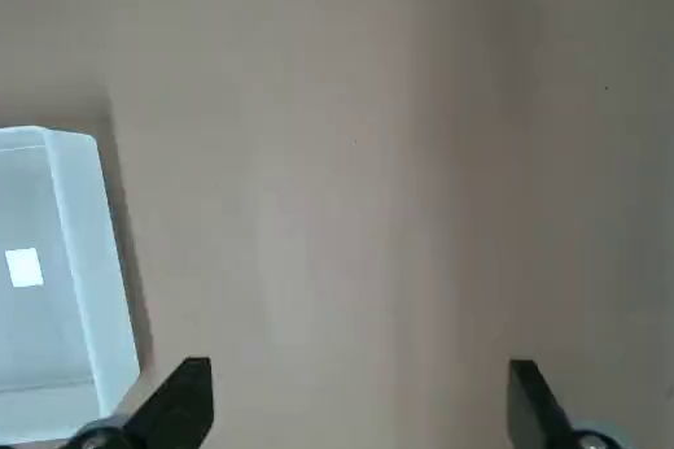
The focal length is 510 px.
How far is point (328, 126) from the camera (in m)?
0.583
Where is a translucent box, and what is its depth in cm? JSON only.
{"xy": [55, 356], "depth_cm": 60.5}
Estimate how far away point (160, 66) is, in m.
0.568
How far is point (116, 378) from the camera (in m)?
0.550
